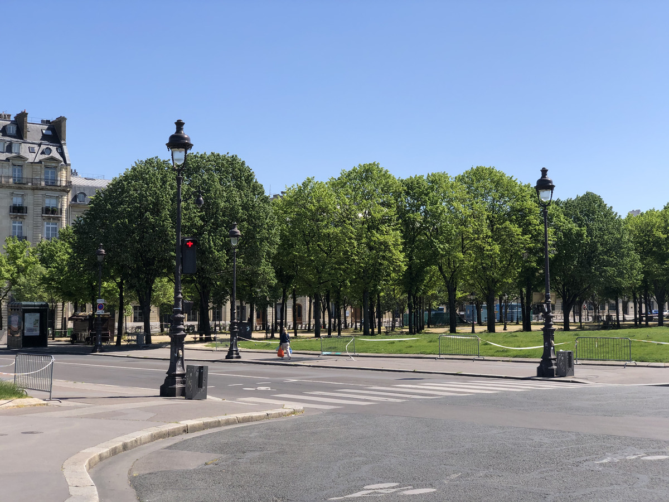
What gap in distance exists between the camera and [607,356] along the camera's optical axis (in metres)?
27.8

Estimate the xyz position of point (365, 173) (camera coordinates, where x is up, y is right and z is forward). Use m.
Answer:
(7.01, 2.81, 58.25)

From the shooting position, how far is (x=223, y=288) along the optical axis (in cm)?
5834

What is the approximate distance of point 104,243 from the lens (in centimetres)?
4669

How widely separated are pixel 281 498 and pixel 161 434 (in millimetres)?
4887

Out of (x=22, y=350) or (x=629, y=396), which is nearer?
(x=629, y=396)

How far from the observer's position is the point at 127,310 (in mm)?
71062

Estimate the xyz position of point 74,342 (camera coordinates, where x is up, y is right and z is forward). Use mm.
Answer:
(-7496, -21340, 52781)

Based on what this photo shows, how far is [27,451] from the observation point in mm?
9109

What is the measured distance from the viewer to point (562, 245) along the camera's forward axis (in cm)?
6106

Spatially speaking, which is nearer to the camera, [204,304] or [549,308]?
[549,308]

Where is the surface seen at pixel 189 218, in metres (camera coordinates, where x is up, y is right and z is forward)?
(2.34, -10.61, 46.91)

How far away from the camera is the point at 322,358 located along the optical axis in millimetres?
34094

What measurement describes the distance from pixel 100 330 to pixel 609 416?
37.1 meters

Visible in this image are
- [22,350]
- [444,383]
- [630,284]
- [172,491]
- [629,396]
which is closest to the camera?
[172,491]

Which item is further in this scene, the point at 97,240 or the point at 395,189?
the point at 395,189

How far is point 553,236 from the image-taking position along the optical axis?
5866cm

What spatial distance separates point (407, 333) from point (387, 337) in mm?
12383

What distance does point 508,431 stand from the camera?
36.8 ft

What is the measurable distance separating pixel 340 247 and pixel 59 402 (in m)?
39.0

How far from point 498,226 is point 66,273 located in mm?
39742

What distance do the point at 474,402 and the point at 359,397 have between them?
3.33 metres

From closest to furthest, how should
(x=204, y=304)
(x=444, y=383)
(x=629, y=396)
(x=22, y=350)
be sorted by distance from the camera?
(x=629, y=396), (x=444, y=383), (x=22, y=350), (x=204, y=304)
